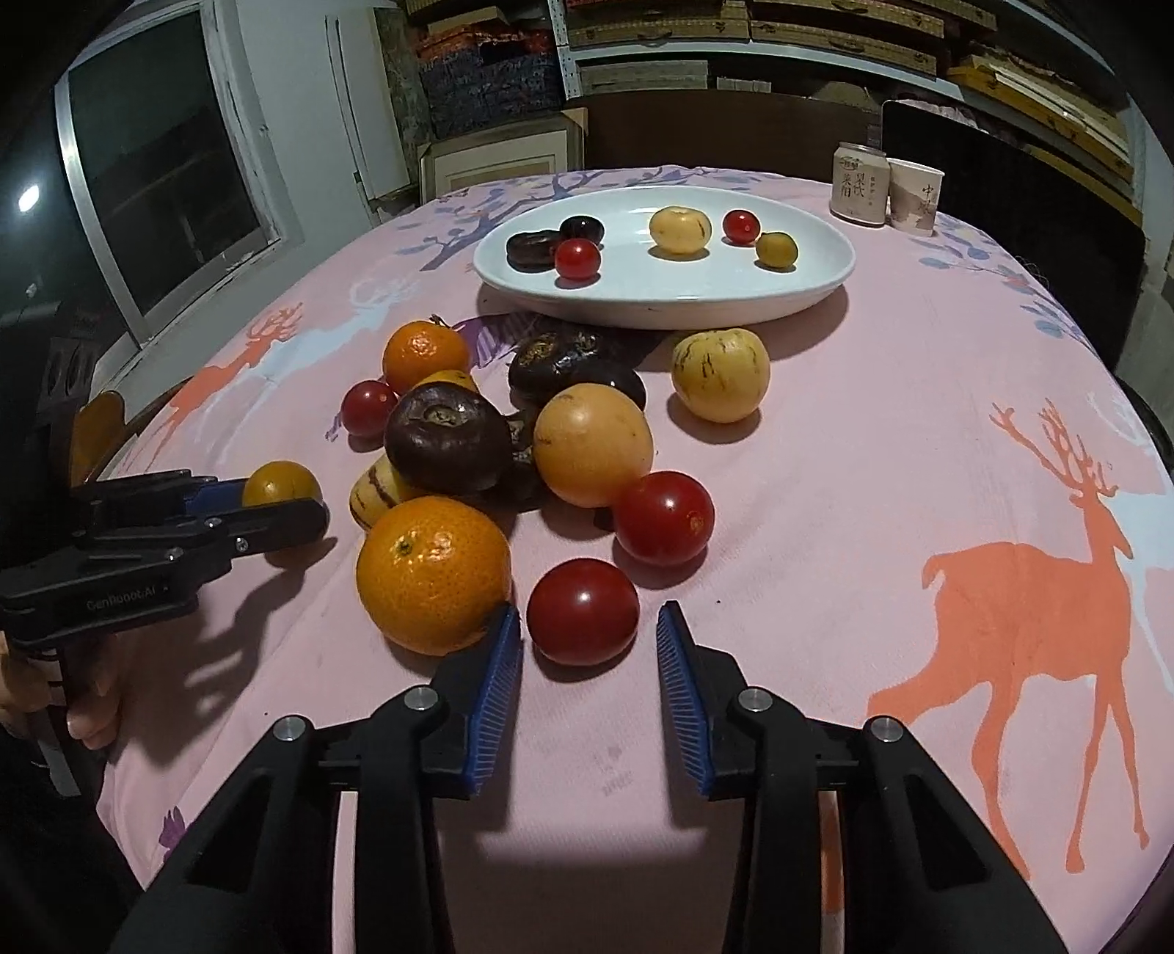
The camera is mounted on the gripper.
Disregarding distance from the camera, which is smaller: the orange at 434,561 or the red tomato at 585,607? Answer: red tomato
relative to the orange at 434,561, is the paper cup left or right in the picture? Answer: right
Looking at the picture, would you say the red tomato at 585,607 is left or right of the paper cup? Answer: left
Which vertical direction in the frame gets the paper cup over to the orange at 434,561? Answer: down
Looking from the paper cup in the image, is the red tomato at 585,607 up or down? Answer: down
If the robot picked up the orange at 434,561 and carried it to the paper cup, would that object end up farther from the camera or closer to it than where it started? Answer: farther
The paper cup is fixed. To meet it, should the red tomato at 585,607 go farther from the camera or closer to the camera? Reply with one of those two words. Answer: farther
